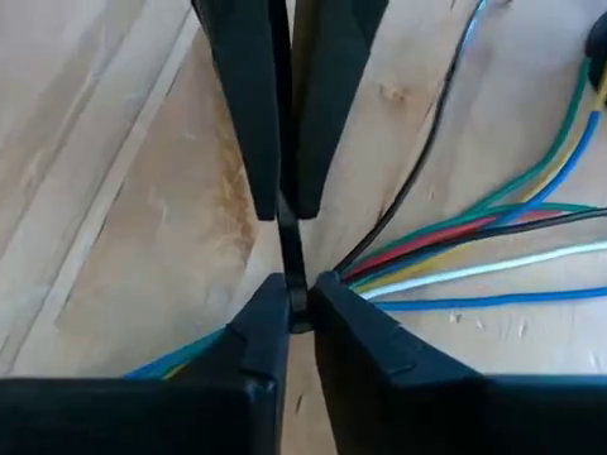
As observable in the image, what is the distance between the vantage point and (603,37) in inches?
5.74

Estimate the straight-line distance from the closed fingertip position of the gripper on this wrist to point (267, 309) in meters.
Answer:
0.029

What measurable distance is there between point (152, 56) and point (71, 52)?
1.09 inches

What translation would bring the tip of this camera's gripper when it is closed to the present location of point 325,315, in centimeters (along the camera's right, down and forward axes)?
(0.2, 0.0, -2.3)

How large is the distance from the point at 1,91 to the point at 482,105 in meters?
0.157

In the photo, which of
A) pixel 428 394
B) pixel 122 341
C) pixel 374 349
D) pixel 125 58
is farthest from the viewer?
pixel 125 58

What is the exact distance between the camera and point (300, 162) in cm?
9.1

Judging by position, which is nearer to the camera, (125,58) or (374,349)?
(374,349)

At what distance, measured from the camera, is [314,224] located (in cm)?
12.2

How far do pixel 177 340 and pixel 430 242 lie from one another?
0.077 metres

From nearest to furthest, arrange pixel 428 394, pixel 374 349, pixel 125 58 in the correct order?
1. pixel 428 394
2. pixel 374 349
3. pixel 125 58

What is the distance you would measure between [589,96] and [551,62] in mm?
16

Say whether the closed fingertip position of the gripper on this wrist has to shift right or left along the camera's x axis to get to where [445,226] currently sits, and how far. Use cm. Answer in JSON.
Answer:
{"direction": "right", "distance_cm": 4.0}

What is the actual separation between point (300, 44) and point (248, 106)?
0.052 ft

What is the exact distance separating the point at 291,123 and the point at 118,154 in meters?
0.065

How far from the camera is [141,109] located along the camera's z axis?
129 millimetres

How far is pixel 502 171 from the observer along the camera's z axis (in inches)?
5.16

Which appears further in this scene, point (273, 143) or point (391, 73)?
point (391, 73)

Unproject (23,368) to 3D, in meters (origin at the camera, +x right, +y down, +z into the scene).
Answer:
(-0.076, 0.038, 0.105)

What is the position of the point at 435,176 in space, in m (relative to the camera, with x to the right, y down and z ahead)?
(0.040, -0.016, 0.129)

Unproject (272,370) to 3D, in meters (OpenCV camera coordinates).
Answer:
(-0.005, 0.021, 0.060)

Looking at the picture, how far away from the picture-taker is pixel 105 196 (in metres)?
0.120

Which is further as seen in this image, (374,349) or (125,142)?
(125,142)

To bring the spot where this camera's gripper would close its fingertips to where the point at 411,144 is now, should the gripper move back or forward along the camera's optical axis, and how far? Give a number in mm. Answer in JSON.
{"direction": "forward", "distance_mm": 22}

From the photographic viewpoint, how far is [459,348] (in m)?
0.115

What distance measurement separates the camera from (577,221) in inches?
5.04

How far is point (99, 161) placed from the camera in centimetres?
12.3
